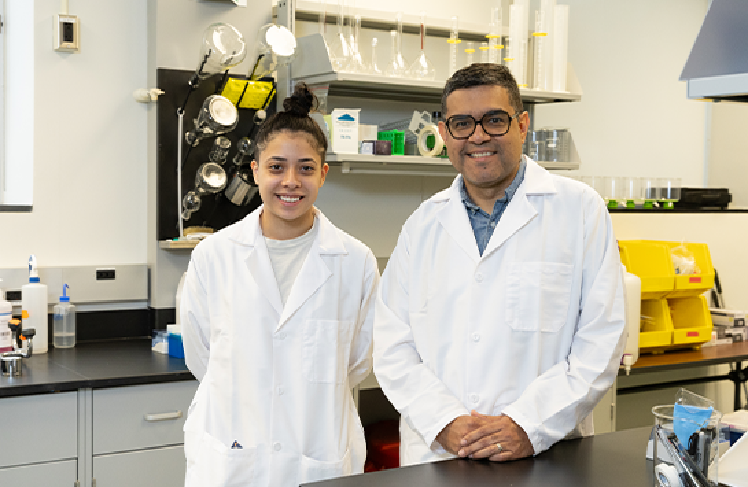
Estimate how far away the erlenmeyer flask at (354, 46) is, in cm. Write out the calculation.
Edge pixels: (357, 14), (358, 72)
True size ≈ 22.4 cm
Apparent size = sqrt((358 - 357)^2 + (72 - 14)^2) = 58 px
Focal length ≈ 730 px
Depth = focal length * true size / apparent size = 730 * 22.4 / 58 = 281.9 cm
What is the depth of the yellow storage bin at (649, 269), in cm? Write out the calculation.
Edge pixels: (646, 240), (646, 299)
True size ≈ 26.4 cm
Apparent size = 299 - 240 = 59 px
Depth = focal length * true size / apparent size = 730 * 26.4 / 59 = 326.6 cm
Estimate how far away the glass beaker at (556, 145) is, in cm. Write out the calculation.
Edge pixels: (557, 129), (557, 161)
True size ≈ 14.5 cm
Apparent size = 161 - 129 = 32 px
Depth = focal length * true size / apparent size = 730 * 14.5 / 32 = 330.8 cm
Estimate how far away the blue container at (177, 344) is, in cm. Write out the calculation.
Edge pixels: (175, 333), (176, 358)
True size ≈ 8.6 cm
Apparent size = sqrt((176 - 175)^2 + (358 - 333)^2) = 25 px
Depth = focal length * true size / apparent size = 730 * 8.6 / 25 = 251.1 cm
